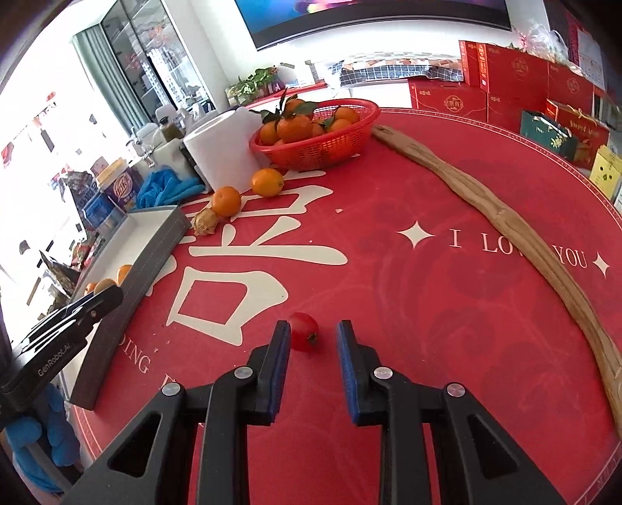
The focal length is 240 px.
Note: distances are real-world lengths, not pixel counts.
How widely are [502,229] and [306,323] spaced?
0.161 m

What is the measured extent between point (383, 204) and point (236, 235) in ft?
0.483

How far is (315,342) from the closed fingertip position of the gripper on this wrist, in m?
0.018

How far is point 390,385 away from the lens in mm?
66

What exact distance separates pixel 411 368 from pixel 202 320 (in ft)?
0.530

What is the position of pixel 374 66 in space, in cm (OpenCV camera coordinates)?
(35.6, -115.2, 99.8)

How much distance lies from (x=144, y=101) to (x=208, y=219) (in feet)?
8.693

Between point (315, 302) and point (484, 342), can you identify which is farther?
point (315, 302)

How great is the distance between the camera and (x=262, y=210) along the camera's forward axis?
25.0cm

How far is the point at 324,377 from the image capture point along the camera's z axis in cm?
12.9

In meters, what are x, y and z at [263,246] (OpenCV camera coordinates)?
(-0.045, -0.017, 0.212)

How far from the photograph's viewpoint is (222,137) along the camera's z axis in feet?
0.766

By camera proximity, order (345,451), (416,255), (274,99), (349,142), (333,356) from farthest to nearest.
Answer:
(274,99), (349,142), (416,255), (333,356), (345,451)

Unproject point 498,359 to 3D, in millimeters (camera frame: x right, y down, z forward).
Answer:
(106, 53, 99)

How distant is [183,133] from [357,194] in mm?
306

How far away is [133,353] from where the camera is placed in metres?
0.182

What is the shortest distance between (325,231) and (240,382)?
15.1 centimetres

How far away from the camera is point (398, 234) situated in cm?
17.6

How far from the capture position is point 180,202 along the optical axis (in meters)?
0.342

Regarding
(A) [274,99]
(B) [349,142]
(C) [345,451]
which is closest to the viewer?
(C) [345,451]

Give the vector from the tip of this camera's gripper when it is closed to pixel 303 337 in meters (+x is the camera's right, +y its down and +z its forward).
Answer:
(-0.006, 0.004, 0.002)

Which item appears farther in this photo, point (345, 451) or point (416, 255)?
point (416, 255)

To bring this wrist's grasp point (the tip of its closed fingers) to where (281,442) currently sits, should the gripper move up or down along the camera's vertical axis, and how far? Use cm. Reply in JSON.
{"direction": "down", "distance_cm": 6.5}

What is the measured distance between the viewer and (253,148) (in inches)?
9.89

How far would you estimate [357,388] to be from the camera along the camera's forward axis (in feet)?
0.222

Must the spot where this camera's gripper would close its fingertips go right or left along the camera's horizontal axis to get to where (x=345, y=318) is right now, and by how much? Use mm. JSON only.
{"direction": "right", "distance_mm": 19}
